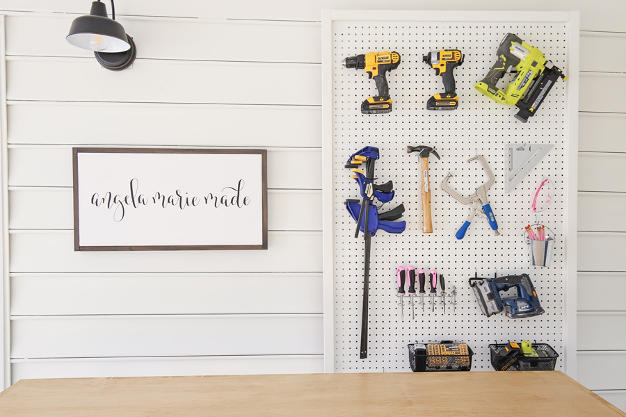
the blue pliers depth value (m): 1.6
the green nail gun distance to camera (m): 1.5
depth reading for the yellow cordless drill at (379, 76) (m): 1.5
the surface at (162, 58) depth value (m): 1.6
